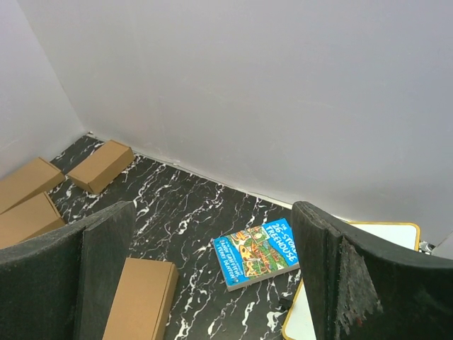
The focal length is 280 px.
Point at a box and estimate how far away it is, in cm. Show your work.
Position in the image: (101, 168)
Edges: (80, 186), (124, 145)
Apparent size = √((124 - 80)² + (186 - 145)²) = 60 px
Physical size ≈ 18.5 cm
Depth = focal length × physical size / apparent size = 280 × 18.5 / 60 = 86.3 cm
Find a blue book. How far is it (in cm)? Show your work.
Position in the image: (255, 254)
Edges: (249, 228), (265, 278)
Apparent size = √((265 - 249)² + (278 - 228)²) = 52 px
Physical size ≈ 13.2 cm
Depth = focal length × physical size / apparent size = 280 × 13.2 / 52 = 71.1 cm
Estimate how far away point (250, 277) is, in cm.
62.0
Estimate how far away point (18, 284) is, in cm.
7.0
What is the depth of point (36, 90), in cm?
87.6
